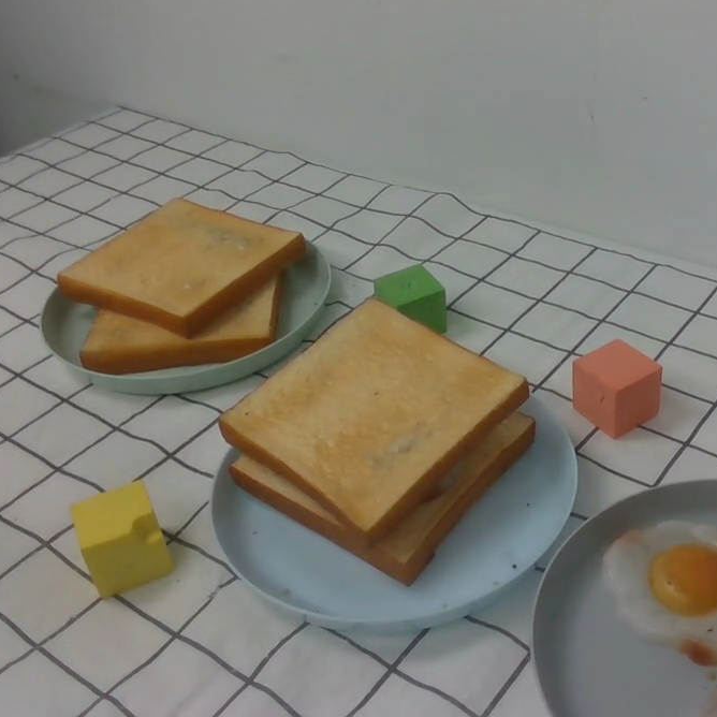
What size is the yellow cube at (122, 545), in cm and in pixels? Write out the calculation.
True span ~ 4.8 cm
Endpoints: (103, 493), (138, 586)
Apparent span = sqrt((138 - 103)**2 + (586 - 493)**2) = 99 px
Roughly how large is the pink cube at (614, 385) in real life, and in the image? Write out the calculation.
True span ~ 5.3 cm
Endpoints: (578, 358), (654, 415)
Apparent span = sqrt((654 - 578)**2 + (415 - 358)**2) = 95 px
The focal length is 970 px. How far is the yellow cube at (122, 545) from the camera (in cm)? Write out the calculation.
Depth = focal length * true span / apparent span = 970 * 4.8 / 99 = 47.0 cm
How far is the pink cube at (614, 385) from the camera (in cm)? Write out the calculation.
Depth = focal length * true span / apparent span = 970 * 5.3 / 95 = 54.1 cm
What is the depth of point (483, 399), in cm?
49.0
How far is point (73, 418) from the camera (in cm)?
58.3
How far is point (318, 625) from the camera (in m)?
0.44
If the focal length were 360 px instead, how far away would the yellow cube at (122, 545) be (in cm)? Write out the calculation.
Depth = focal length * true span / apparent span = 360 * 4.8 / 99 = 17.5 cm
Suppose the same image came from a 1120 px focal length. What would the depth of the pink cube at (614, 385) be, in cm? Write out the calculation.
Depth = focal length * true span / apparent span = 1120 * 5.3 / 95 = 62.5 cm
